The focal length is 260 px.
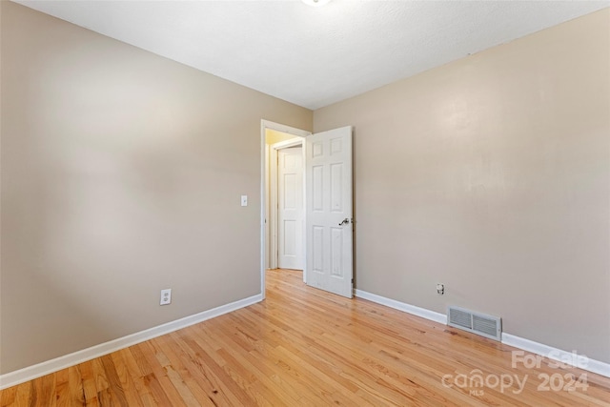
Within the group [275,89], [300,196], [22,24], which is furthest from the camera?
[300,196]

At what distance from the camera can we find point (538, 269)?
194 centimetres

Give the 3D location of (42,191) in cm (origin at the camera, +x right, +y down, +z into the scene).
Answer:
(-175, -8, 172)

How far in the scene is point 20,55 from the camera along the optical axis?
1.66m

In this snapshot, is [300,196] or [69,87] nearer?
[69,87]

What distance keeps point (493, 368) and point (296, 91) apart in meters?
3.04

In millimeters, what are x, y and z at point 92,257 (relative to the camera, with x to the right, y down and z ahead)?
(-1568, 402, 1909)

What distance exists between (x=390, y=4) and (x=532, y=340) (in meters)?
2.62

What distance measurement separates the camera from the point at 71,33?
1.84 m

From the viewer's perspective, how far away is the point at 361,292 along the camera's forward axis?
3.06 meters

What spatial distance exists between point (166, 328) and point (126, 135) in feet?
5.45

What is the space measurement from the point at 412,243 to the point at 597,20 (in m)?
2.06

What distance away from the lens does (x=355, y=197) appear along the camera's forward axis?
3133 millimetres

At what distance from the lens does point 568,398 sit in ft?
4.91

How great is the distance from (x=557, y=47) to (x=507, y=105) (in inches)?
17.5

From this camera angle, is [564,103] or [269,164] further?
[269,164]

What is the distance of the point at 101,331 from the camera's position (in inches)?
76.4

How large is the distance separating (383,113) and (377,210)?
1.07 m

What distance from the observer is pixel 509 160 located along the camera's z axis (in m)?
2.06

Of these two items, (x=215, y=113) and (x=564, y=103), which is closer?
(x=564, y=103)

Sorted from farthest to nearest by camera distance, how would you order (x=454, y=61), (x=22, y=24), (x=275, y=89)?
(x=275, y=89) → (x=454, y=61) → (x=22, y=24)

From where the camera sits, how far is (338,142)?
10.3ft

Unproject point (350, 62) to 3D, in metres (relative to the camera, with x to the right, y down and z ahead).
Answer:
(0.41, -1.28, 2.35)
